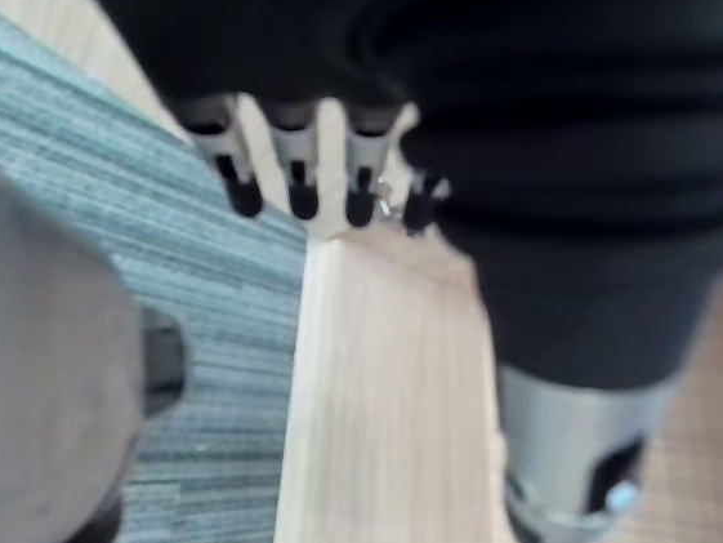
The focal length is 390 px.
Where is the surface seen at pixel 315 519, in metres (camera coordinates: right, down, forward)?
(-0.051, 0.269, 0.410)

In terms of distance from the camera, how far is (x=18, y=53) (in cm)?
37.8

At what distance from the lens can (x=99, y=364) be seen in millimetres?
74

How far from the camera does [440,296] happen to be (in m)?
0.642

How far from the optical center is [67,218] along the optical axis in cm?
37.2

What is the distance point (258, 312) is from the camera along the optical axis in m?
0.486

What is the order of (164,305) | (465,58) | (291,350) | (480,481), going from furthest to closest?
(480,481) → (291,350) → (164,305) → (465,58)

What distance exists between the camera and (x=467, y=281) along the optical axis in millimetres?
620

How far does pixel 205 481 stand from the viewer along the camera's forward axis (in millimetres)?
396

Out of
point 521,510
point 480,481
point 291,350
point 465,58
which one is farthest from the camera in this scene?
point 480,481

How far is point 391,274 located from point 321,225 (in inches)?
5.43

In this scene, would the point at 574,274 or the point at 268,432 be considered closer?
the point at 574,274

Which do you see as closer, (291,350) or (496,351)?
(496,351)

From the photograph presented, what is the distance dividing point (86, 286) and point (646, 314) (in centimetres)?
9.1

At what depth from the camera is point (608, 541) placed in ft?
1.560

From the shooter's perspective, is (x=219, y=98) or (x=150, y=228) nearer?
(x=219, y=98)

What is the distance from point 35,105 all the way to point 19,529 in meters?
0.459

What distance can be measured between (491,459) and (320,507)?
1.119 ft

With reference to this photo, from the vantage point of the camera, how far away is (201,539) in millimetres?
381

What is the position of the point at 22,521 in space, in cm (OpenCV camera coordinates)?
(-5.1, 3.8, 5.5)

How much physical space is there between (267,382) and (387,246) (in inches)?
9.06

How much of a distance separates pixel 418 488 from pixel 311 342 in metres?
0.246

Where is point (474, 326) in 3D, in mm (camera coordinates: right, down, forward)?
(201, 98, 694)
